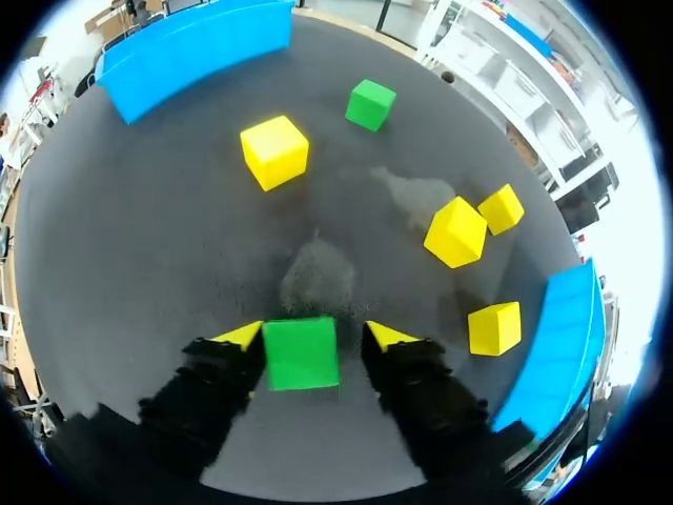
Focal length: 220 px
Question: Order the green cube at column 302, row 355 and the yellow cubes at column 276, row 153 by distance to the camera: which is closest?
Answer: The green cube

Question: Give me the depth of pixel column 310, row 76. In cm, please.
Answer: Approximately 17.3 cm

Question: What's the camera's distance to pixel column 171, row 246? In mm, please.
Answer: Approximately 112 mm

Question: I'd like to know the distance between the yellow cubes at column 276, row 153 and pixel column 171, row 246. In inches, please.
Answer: Approximately 3.3 in

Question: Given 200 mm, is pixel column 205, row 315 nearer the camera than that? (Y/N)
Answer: Y

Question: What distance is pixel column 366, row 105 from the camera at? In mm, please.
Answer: Approximately 143 mm

